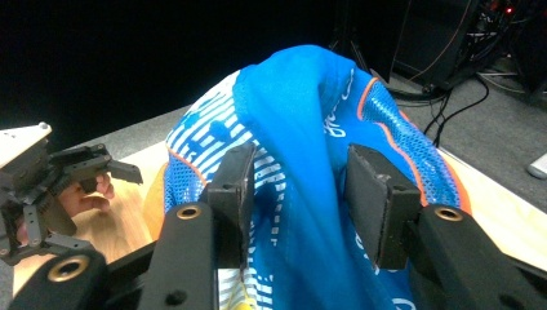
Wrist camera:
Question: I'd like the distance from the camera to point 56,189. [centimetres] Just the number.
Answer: 29.9

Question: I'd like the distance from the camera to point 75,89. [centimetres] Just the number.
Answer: 109.4

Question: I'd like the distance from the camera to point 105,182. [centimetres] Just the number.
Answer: 34.2

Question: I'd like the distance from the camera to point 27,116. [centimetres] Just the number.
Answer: 107.2

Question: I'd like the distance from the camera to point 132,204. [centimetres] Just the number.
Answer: 41.1

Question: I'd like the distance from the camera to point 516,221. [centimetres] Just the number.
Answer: 35.5

